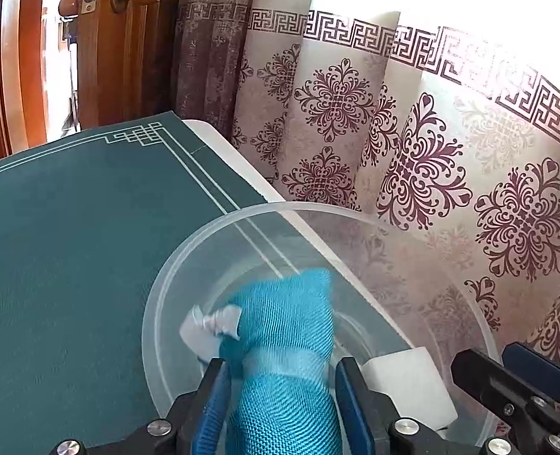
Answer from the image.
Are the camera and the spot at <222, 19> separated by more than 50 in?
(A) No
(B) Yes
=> A
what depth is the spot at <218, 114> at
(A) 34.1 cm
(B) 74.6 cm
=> B
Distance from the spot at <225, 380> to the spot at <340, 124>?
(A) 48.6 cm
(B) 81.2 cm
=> A
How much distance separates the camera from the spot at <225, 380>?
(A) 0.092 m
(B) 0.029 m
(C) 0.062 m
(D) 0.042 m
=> A
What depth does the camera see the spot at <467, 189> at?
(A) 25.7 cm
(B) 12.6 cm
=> A
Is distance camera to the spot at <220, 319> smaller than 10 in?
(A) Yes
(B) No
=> A
